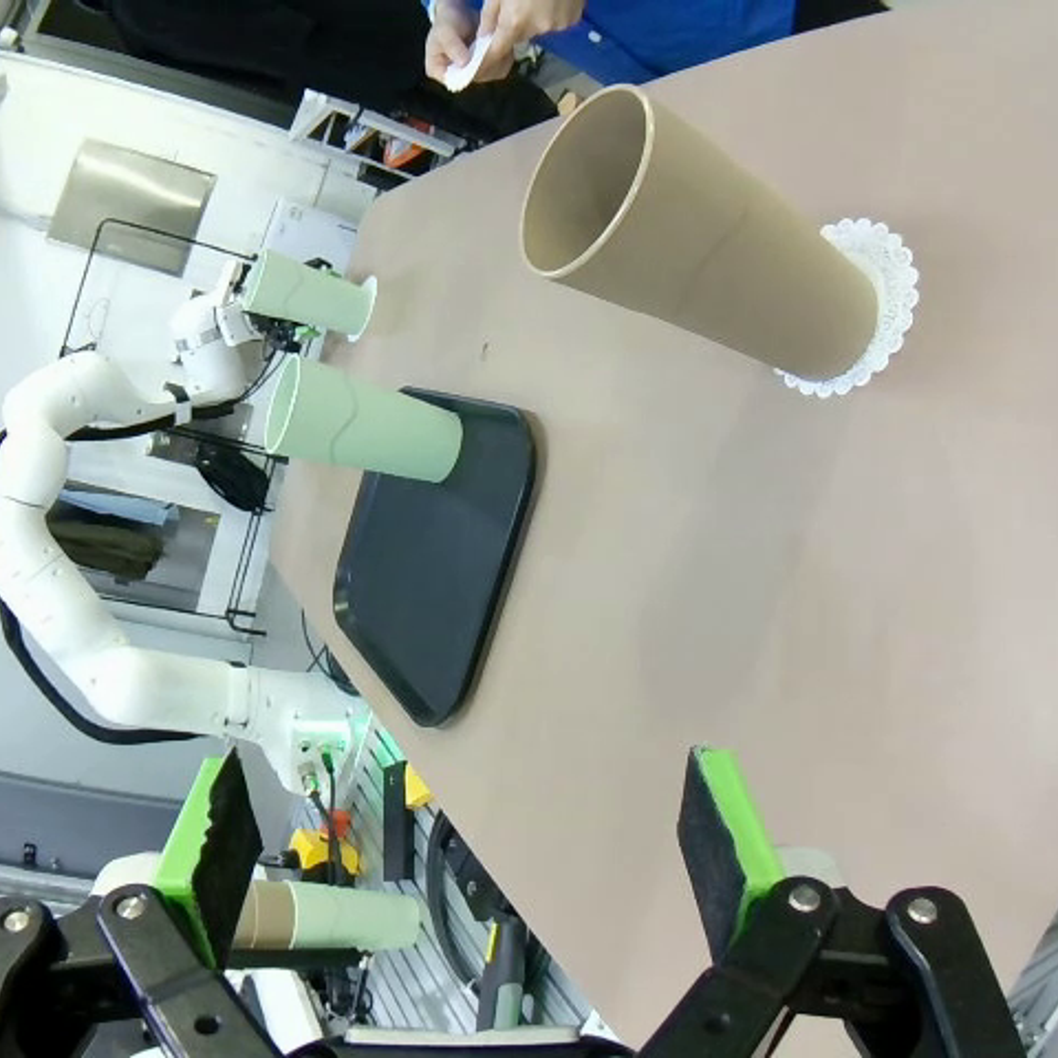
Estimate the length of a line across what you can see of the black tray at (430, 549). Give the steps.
Real span ≈ 26.5 cm
Opposite edges: (387, 686), (474, 399)
Span in the image = sqrt((474 - 387)^2 + (686 - 399)^2) = 300 px
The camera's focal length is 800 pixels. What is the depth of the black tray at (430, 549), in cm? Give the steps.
Depth = focal length * real span / span in the image = 800 * 26.5 / 300 = 70.7 cm
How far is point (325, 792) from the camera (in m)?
1.083
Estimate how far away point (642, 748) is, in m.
0.425
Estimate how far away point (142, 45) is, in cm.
209.5
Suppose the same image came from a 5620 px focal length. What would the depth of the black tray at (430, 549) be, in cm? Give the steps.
Depth = focal length * real span / span in the image = 5620 * 26.5 / 300 = 496.4 cm
